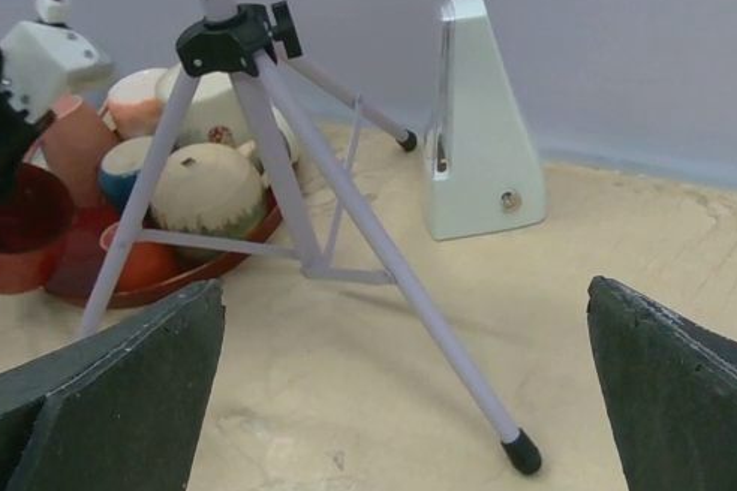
(1) Sweeping a sheet leftward across the whole view, which ends up covered last: the white metronome at (x=481, y=178) or the tripod at (x=234, y=44)?
Solution: the tripod
(2) A tool is carried from the white metronome at (x=481, y=178) straight over to the tripod at (x=234, y=44). Does it head right or left in the picture?
Solution: left
